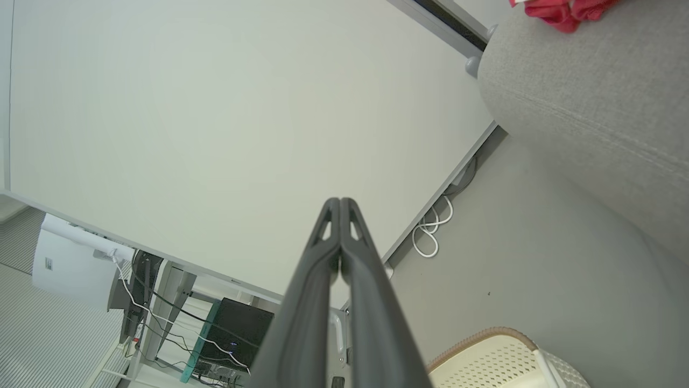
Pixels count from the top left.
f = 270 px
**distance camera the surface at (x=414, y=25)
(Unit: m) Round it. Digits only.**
0.60

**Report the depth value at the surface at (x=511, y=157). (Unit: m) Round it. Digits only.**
0.70

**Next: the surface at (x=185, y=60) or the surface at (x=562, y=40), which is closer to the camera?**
surface at (x=562, y=40)

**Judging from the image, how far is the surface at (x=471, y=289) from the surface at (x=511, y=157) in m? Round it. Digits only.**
0.37

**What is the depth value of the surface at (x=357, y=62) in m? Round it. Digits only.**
0.63

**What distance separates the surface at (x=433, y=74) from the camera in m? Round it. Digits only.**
0.65

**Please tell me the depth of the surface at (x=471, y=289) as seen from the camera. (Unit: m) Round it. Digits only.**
0.65

